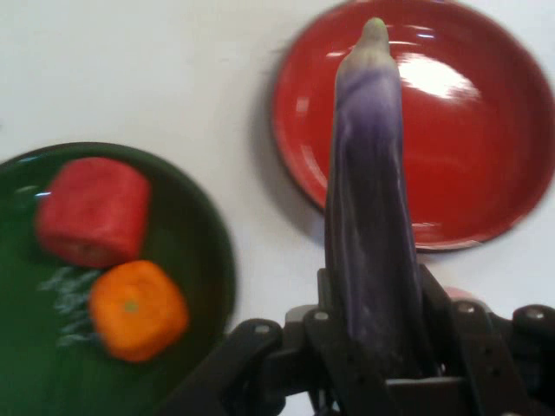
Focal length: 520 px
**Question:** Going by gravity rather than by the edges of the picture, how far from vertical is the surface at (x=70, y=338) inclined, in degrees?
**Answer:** 89

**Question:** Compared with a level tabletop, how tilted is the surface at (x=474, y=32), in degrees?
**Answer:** 53

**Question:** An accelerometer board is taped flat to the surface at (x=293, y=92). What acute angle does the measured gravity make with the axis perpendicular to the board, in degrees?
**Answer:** 37

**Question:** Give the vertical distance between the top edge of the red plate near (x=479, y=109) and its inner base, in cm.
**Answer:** 2.7

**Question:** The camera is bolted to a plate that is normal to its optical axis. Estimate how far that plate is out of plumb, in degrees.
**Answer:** 68

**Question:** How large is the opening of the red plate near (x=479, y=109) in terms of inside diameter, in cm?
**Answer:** 22.7

